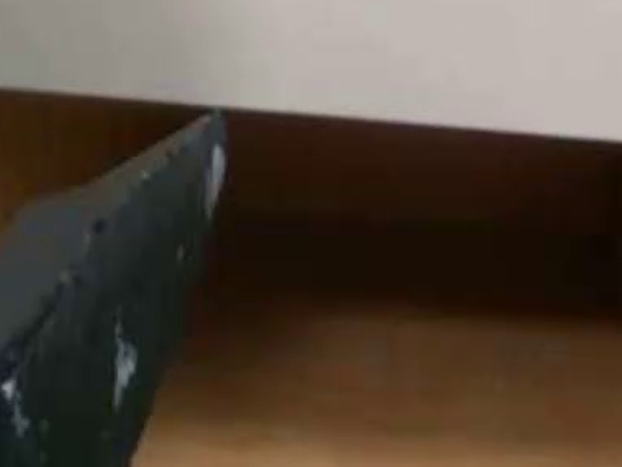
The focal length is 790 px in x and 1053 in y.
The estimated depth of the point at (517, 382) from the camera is 546 mm.
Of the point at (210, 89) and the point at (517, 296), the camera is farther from the point at (517, 296).
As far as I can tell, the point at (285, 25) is 315 mm from the camera.
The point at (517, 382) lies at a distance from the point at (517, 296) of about 80 mm.
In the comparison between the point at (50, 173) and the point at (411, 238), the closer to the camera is the point at (50, 173).
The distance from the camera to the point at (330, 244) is 667 mm.
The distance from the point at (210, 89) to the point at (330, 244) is 345 mm.
